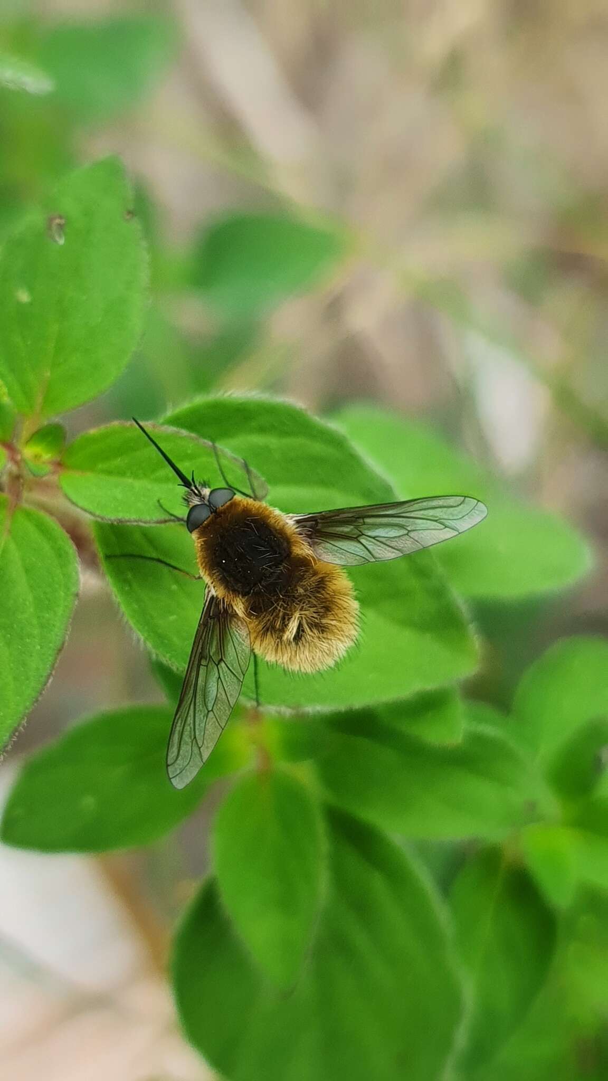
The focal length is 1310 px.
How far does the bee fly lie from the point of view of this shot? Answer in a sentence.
The bee fly sits 7.7 cm from the camera.
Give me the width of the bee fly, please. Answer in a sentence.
A gripper closing on the bee fly needs an opening of about 2.2 cm.
